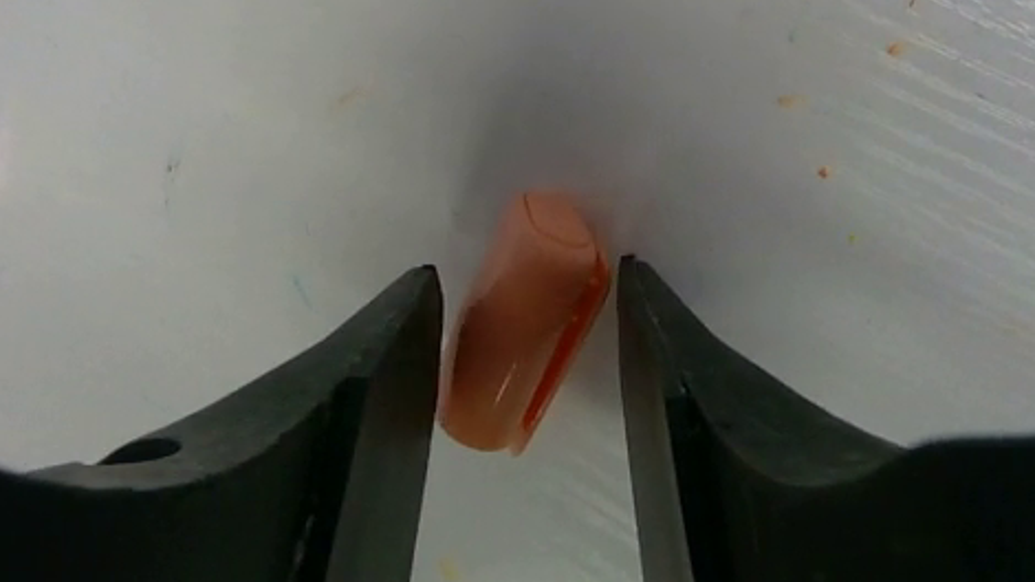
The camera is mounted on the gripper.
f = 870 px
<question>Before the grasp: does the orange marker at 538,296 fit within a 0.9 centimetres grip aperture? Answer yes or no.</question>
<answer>No</answer>
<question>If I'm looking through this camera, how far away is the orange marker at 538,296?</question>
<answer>14 centimetres</answer>
